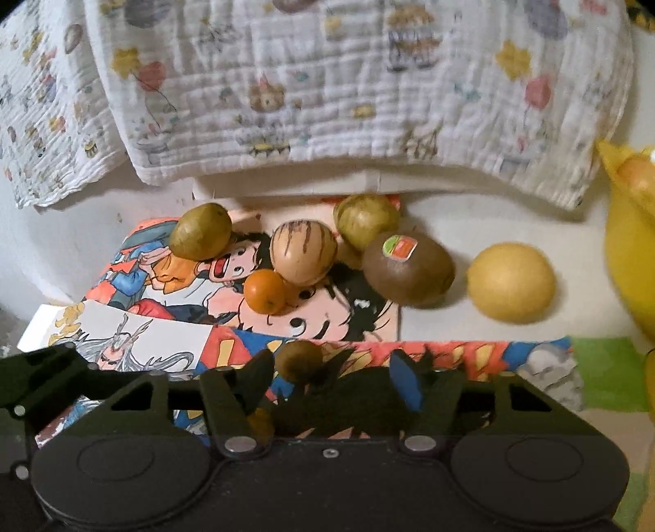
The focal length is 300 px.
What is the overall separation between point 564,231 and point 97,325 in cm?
48.8

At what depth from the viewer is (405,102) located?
0.649ft

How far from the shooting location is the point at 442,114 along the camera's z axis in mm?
196

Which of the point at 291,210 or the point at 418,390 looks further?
the point at 291,210

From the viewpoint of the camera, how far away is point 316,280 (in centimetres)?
23.6

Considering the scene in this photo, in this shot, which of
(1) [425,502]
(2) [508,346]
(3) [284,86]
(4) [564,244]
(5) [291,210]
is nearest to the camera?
(1) [425,502]

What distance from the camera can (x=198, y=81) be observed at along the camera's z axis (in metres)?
0.19

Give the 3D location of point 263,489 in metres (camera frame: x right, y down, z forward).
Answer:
(-0.012, 0.036, 0.043)

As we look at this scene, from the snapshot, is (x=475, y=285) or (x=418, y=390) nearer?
(x=418, y=390)

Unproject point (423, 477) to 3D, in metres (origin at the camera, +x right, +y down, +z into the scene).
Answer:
(0.017, 0.036, 0.046)

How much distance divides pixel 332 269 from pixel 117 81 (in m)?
0.26

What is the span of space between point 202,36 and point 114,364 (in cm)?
29.1

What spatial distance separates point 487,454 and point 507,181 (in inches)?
9.18

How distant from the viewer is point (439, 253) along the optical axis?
191 mm

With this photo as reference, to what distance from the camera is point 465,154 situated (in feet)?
0.69

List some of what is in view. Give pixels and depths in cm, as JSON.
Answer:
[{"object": "cartoon mat", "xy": [328, 323], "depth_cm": 22.0}, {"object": "small brown fruit", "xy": [298, 360], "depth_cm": 17.9}]

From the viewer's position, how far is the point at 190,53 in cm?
17.6

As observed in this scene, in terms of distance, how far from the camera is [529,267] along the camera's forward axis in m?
0.16
